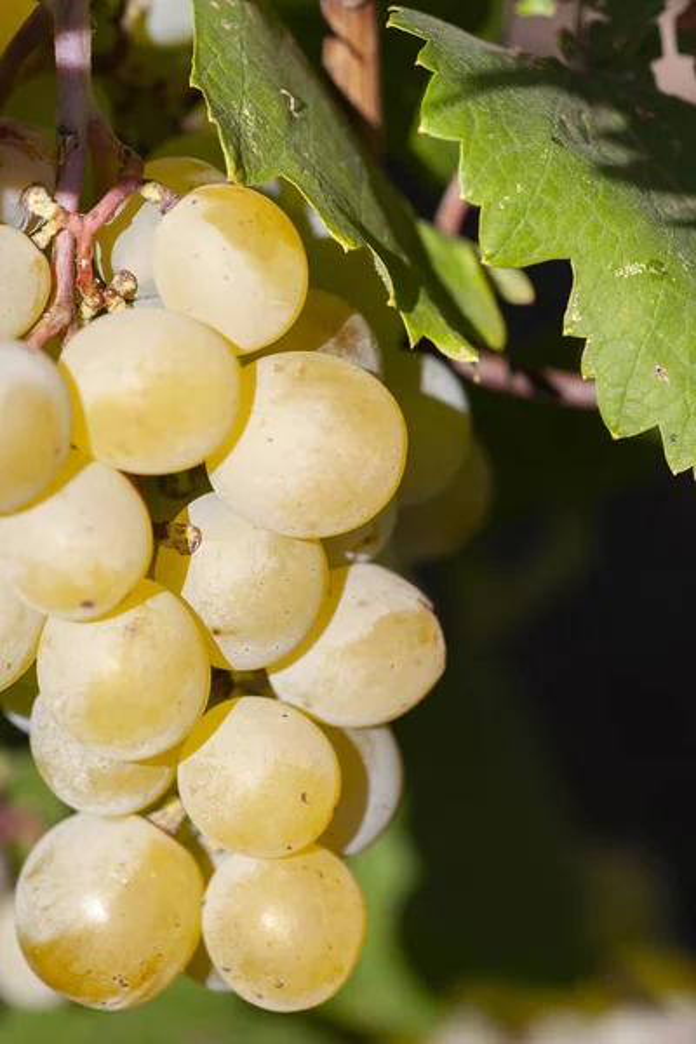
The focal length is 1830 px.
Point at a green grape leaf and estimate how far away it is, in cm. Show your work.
Location: (465, 282)
Edges: (427, 221), (503, 347)
Span in pixels = √((503 - 427)² + (347 - 221)²) = 147 px
Actual span ≈ 1.6 cm
Distance from the camera = focal length · actual span / span in pixels = 1830 · 1.6 / 147 = 19.9 cm
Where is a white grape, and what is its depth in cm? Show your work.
Location: (310, 446)
Edges: (235, 510), (381, 385)
Span in pixels = √((381 - 235)² + (510 - 385)²) = 192 px
Actual span ≈ 1.6 cm
Distance from the camera = focal length · actual span / span in pixels = 1830 · 1.6 / 192 = 15.2 cm
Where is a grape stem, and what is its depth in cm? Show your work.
Location: (529, 381)
Edges: (453, 364), (595, 397)
Span in pixels = √((595 - 453)² + (397 - 364)²) = 146 px
Actual span ≈ 1.6 cm
Distance from the camera = focal length · actual span / span in pixels = 1830 · 1.6 / 146 = 20.1 cm
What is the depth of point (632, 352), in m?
0.171
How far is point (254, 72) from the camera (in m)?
0.168
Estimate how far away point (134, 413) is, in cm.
14.9
